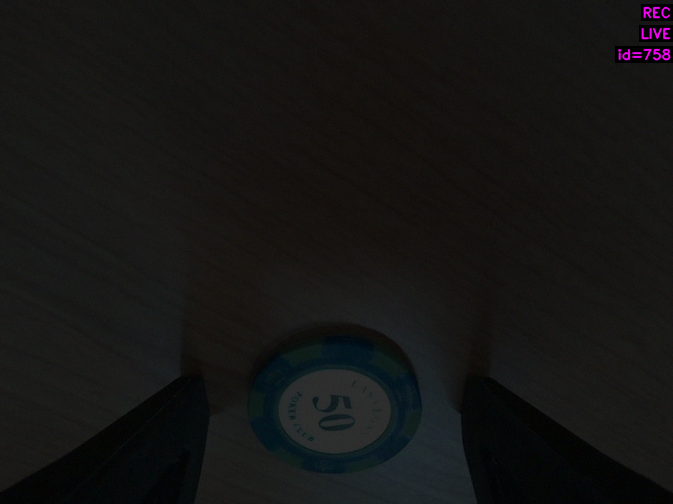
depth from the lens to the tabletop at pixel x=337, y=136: 72 mm
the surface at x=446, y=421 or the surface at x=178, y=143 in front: the surface at x=178, y=143
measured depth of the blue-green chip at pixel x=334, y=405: 93 mm
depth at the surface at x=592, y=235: 79 mm
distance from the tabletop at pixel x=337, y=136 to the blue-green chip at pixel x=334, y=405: 59 mm
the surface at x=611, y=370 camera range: 92 mm
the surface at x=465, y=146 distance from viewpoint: 73 mm
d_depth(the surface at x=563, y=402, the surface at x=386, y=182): 21 mm
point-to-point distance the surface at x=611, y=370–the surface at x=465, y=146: 64 mm
